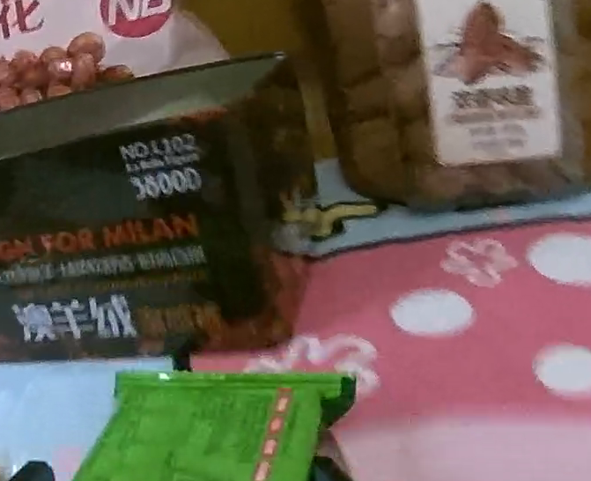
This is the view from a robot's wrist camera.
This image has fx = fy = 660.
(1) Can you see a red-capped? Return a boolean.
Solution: False
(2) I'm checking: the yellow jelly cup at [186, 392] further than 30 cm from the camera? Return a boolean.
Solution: This image doesn't seem to have a yellow jelly cup in it.
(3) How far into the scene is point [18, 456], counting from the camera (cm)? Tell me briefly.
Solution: Roughly 18.7 cm from the viewpoint.
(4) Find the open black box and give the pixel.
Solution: [62, 247]
